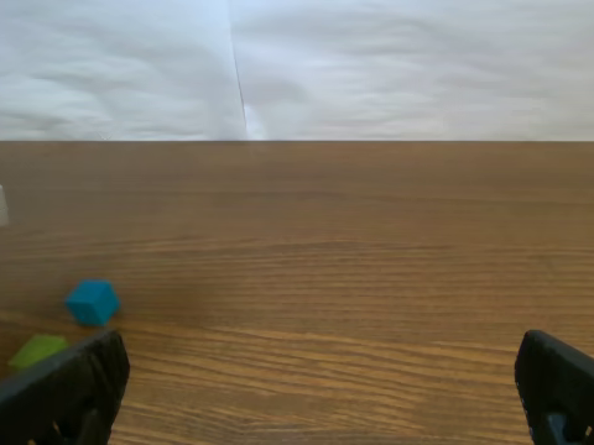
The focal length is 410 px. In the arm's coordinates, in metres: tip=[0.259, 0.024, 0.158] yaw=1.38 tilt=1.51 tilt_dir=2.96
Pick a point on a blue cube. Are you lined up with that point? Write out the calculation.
Blue cube: at (92, 302)
Going straight down, the gripper lands: below the image
Error right in the image ≈ -0.200 m
Error up in the image ≈ 0.174 m
Image right, in the arm's axes = (cos(yaw), sin(yaw)) = (cos(1.38), sin(1.38)) = (0.190, 0.982)
Image up, in the arm's axes = (-sin(yaw), cos(yaw)) = (-0.982, 0.190)
Move = error right · image right + error up · image up = -0.200 · (0.190, 0.982) + 0.174 · (-0.982, 0.190) = (-0.209, -0.163) m
Goal = tip + move = (0.259, 0.024) + (-0.209, -0.163) = (0.050, -0.139) m
Distance to move = √((-0.209)² + (-0.163)²) = 0.265 m
Lined up (within 0.02 m)? 0.265 ≥ 0.02, so no
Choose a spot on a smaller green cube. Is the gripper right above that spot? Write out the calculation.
Smaller green cube: at (45, 345)
Going straight down, the gripper lands: below the image
Error right in the image ≈ -0.209 m
Error up in the image ≈ 0.127 m
Image right, in the arm's axes = (cos(yaw), sin(yaw)) = (cos(1.38), sin(1.38)) = (0.190, 0.982)
Image up, in the arm's axes = (-sin(yaw), cos(yaw)) = (-0.982, 0.190)
Move = error right · image right + error up · image up = -0.209 · (0.190, 0.982) + 0.127 · (-0.982, 0.190) = (-0.164, -0.181) m
Goal = tip + move = (0.259, 0.024) + (-0.164, -0.181) = (0.095, -0.157) m
Distance to move = √((-0.164)² + (-0.181)²) = 0.244 m
Lined up (within 0.02 m)? 0.244 ≥ 0.02, so no
